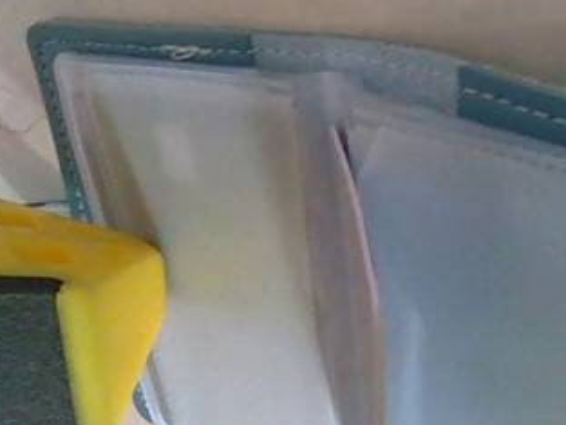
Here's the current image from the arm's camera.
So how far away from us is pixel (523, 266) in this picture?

roughly 9.9 cm

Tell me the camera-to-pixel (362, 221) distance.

roughly 11.3 cm

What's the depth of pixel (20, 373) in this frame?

roughly 11.1 cm

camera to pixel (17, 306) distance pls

roughly 10.8 cm

